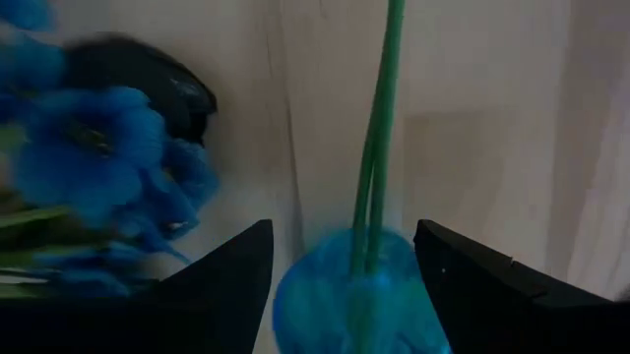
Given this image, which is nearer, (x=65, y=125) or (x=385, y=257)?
(x=65, y=125)

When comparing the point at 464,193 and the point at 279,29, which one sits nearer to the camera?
the point at 279,29

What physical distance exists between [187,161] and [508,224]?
0.456 ft

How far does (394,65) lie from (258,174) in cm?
6.7

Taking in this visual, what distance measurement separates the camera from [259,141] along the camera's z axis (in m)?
0.124

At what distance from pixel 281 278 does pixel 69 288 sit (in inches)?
3.09

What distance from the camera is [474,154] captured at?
132mm

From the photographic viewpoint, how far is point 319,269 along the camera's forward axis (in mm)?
135

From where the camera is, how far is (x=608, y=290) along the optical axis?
6.52 inches

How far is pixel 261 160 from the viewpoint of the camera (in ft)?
0.417

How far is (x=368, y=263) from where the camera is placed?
0.132m

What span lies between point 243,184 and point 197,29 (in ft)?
0.192

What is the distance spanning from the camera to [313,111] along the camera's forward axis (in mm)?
121

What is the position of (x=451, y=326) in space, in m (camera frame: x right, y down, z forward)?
(0.035, 0.040, 0.084)

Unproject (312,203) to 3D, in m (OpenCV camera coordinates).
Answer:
(-0.002, 0.010, 0.135)

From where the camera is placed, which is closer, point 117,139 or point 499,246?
point 117,139

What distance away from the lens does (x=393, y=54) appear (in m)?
0.116

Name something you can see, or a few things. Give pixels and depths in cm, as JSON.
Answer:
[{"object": "blue vase", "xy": [359, 294], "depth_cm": 13.0}, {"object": "green stem", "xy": [379, 108], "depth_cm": 12.3}]
